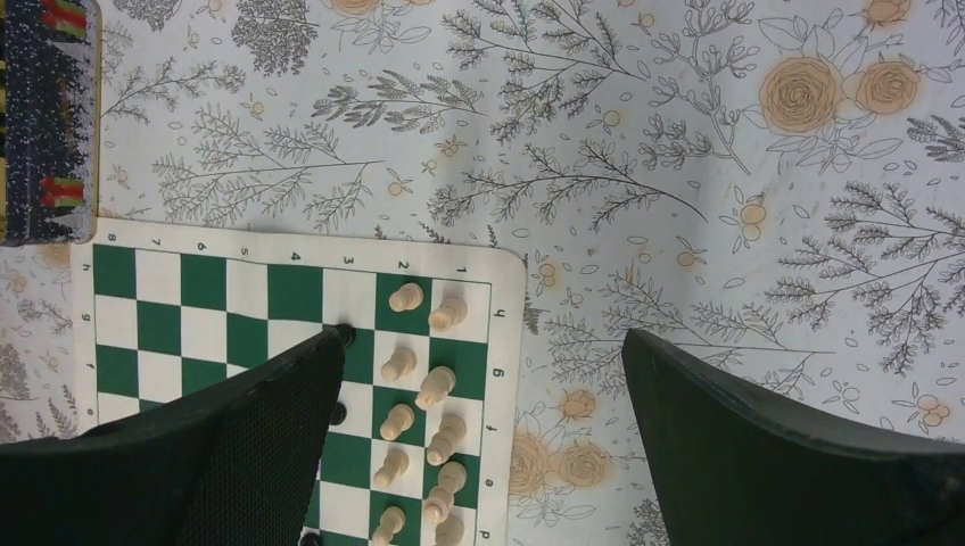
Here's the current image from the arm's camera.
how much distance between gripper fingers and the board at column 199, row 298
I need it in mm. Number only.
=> 274
